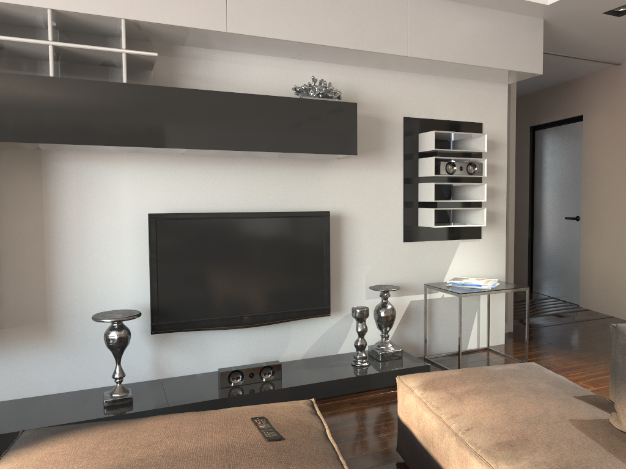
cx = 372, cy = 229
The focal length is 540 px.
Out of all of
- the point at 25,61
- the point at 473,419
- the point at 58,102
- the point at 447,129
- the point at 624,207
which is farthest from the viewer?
the point at 624,207

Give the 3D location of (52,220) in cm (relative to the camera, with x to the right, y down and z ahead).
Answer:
(-175, -5, 294)

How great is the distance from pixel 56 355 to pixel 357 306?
1.76 m

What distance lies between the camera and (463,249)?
4.17 metres

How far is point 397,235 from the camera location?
3.90 meters

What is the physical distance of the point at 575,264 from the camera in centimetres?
602

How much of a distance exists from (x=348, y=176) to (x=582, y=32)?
2248 millimetres

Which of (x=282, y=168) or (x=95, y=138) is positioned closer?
(x=95, y=138)

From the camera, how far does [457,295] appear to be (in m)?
3.58

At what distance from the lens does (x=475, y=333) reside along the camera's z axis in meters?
4.26

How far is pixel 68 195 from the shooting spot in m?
2.97

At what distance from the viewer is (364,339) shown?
11.5 feet

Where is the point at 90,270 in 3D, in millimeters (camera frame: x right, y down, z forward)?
(-1588, 232, 3034)

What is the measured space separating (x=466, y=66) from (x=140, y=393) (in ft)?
9.52

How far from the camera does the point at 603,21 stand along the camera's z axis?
3.99 meters

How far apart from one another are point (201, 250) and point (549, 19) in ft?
9.66

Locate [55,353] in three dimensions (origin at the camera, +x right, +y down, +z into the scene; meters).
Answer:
(-1.75, 0.69, 2.98)

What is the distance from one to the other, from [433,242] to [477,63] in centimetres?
131

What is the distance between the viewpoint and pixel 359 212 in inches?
148

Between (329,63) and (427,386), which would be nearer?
(427,386)

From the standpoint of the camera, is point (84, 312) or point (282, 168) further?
point (282, 168)

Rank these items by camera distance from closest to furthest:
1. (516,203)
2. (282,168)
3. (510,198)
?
(282,168) < (510,198) < (516,203)

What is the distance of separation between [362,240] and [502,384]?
1752 millimetres
